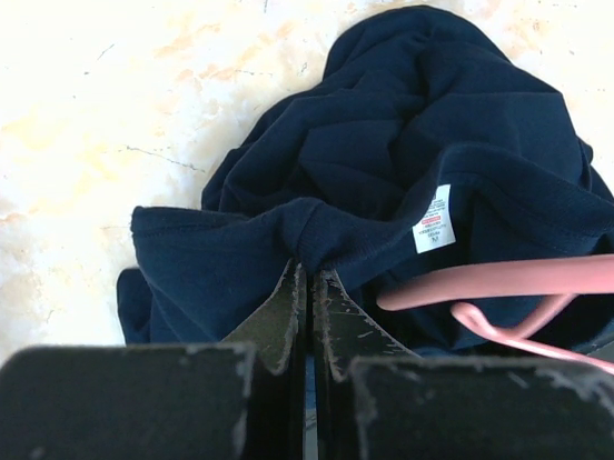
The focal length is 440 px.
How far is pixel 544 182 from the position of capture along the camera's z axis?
0.190 meters

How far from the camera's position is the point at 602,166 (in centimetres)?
37.3

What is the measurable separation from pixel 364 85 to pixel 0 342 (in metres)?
0.296

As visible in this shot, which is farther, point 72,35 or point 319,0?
point 319,0

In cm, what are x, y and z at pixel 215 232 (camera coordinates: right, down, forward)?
(-3.1, 0.1, 14.9)

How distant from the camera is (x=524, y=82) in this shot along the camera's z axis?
0.903 feet

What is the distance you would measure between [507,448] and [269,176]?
23.3cm

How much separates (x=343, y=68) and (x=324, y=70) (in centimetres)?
2.9

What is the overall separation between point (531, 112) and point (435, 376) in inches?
10.88

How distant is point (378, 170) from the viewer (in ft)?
0.775

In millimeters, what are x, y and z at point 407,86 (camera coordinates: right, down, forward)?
(67, -97, 287)

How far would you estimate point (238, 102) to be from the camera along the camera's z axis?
0.315 metres

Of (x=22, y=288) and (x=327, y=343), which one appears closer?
(x=327, y=343)

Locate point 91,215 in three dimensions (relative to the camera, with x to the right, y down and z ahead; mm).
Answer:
(-149, -10, 300)

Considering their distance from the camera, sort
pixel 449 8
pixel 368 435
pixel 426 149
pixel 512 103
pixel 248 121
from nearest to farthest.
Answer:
pixel 368 435 → pixel 426 149 → pixel 512 103 → pixel 248 121 → pixel 449 8

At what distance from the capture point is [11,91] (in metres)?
0.288

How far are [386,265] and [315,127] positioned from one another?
0.095 m

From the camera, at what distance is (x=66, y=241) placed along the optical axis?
0.976 ft

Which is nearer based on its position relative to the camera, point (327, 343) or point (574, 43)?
point (327, 343)

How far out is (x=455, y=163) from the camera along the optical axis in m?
0.205

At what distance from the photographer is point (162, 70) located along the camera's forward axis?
304 millimetres

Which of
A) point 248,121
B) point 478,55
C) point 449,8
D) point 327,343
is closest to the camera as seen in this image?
point 327,343

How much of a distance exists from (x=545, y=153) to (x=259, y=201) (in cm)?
17.6
